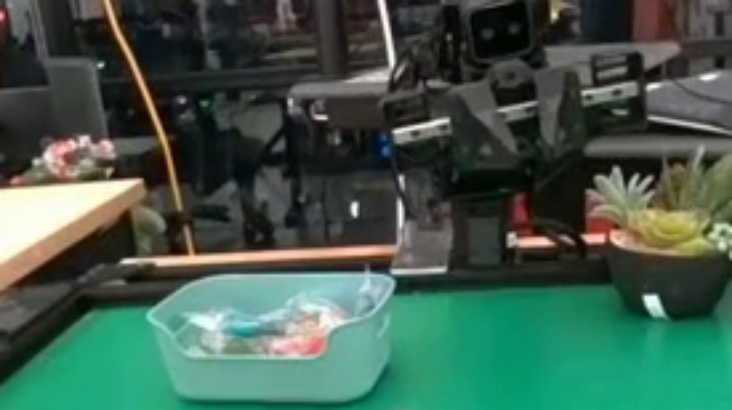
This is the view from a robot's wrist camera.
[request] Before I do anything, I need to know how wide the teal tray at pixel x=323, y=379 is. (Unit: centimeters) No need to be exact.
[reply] Around 15 centimeters
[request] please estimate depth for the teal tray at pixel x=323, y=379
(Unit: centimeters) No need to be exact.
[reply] Around 54 centimeters
